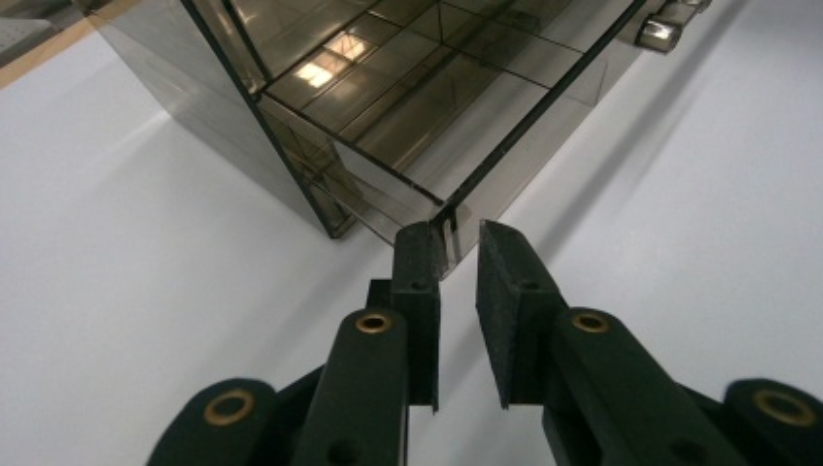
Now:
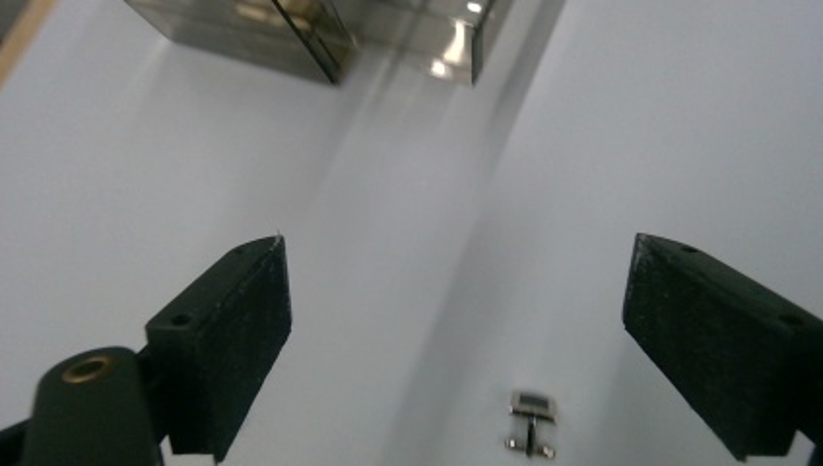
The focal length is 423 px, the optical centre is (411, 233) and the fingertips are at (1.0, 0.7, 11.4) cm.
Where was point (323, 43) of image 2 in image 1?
[328, 194]
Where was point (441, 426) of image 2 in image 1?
out of view
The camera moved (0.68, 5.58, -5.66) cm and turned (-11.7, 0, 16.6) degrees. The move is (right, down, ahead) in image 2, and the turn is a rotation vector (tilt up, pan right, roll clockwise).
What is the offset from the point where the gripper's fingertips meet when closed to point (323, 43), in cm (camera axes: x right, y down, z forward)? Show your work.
Same point in image 1: (328, 194)
Lens distortion: small
With the camera's turn undone = (328, 194) rotated by (11.7, 0, -16.6) degrees = (304, 132)
Shift in y = 132 - 43 = 89 px
Pixels from centre = 132 - 233 = -101 px
Depth = (focal length * move down - pixels from centre * move ahead) / shift = (423 * 5.58 - (-101) * (-5.66)) / 89 = (2360.34 - 571.66) / 89 = 1788.68 / 89 = 20.1 cm
Right of the camera = (x - centre x) * depth / focal length = (323 - 411) * 20.1 / 423 = -4.2 cm
Down from the camera = (y - centre y) * depth / focal length = (43 - 233) * 20.1 / 423 = -9.0 cm
From the fingertips = (right, down, depth) - fingertips = (-4.2, -9.0, 20.1) - (1.0, 0.7, 11.4) = (-5.2, -9.7, 8.7) cm
If I closed now, would that point be between the fingertips? no
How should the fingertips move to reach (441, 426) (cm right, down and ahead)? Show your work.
Same point in image 1: out of view, so can't triangulate
Estimated depth: about 16.6 cm
Right of the camera = (x - centre x) * depth / focal length = (441 - 411) * 16.6 / 423 = 1.2 cm
Down from the camera = (y - centre y) * depth / focal length = (426 - 233) * 16.6 / 423 = 7.6 cm
From the fingertips = (right, down, depth) - fingertips = (1.2, 7.6, 16.6) - (1.0, 0.7, 11.4) = (0.2, 6.9, 5.2) cm
If I closed now, would that point be between the fingertips? no
